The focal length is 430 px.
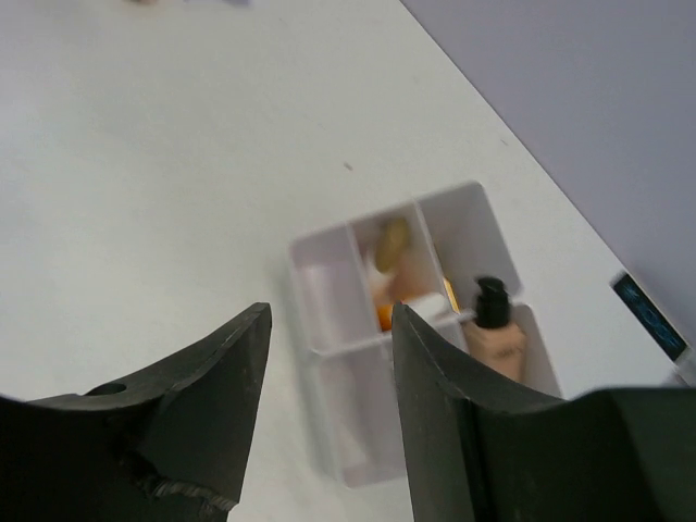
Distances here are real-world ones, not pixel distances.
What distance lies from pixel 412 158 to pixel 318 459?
32.9 centimetres

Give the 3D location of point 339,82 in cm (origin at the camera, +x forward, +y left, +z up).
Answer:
(49.9, 1.0, 21.8)

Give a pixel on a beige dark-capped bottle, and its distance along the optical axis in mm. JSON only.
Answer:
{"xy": [495, 332], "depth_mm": 276}

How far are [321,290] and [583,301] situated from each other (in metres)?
0.296

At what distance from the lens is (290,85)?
0.483 meters

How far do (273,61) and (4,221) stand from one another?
31.5 centimetres

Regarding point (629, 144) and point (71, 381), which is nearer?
point (71, 381)

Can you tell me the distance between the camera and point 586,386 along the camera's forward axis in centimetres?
43.7

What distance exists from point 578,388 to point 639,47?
32.9cm

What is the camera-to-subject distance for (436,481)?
8.1 cm

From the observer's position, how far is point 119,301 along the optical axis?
1.194ft

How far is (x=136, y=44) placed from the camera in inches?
17.94

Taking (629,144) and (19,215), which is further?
(629,144)

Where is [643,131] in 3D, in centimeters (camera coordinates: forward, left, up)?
(41.5, -29.1, 13.4)

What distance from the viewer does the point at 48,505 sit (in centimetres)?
4.7

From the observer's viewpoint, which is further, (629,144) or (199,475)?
(629,144)

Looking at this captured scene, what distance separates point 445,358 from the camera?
0.096 m

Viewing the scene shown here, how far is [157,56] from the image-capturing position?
456mm
